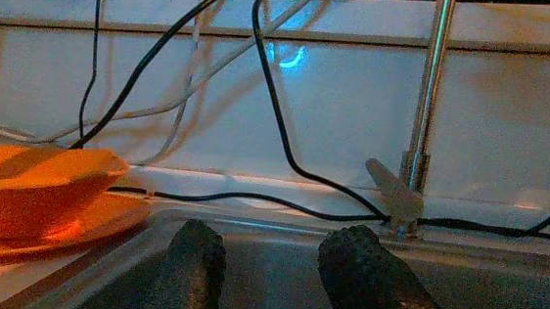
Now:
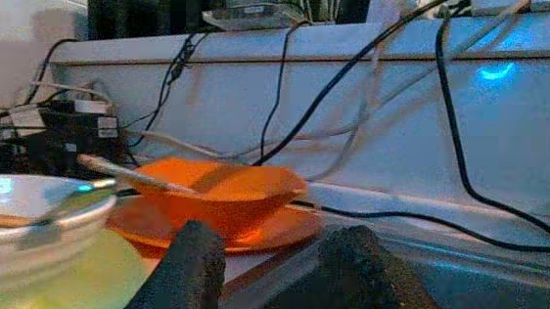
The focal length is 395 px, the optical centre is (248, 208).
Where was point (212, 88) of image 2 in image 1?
[14, 58]
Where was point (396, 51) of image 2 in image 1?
[217, 25]
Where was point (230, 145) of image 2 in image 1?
[43, 126]
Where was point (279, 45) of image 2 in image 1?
[90, 9]
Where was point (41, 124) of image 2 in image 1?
out of view
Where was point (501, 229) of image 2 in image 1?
[325, 202]
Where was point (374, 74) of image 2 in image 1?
[196, 48]
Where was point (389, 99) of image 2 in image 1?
[215, 75]
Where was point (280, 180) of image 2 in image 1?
[98, 163]
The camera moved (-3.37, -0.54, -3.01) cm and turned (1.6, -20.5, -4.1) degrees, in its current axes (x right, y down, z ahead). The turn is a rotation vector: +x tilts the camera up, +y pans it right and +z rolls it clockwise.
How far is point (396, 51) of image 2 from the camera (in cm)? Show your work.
Same point in image 1: (217, 25)
Lens distortion: small
Without the rotation = (217, 25) rotated by (-1.6, 20.5, 4.1) degrees = (374, 34)
Parallax in x = 374 − 396 = -22 px
Pixels from centre = 374 − 248 = 126 px
Depth = (focal length × move right − pixels from centre × move ahead) ÷ parallax = (395 × (-3.37) − 126 × (-3.01)) ÷ (-22) = (-1331.15 − (-379.26)) ÷ (-22) = -951.89 ÷ (-22) = 43.3 cm
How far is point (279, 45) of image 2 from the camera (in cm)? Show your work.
Same point in image 1: (90, 9)
Lens distortion: small
Without the rotation = (90, 9) rotated by (-1.6, 20.5, 4.1) degrees = (253, 30)
Parallax in x = 253 − 279 = -26 px
Pixels from centre = 253 − 248 = 5 px
Depth = (focal length × move right − pixels from centre × move ahead) ÷ parallax = (395 × (-3.37) − 5 × (-3.01)) ÷ (-26) = (-1331.15 − (-15.05)) ÷ (-26) = -1316.1 ÷ (-26) = 50.6 cm
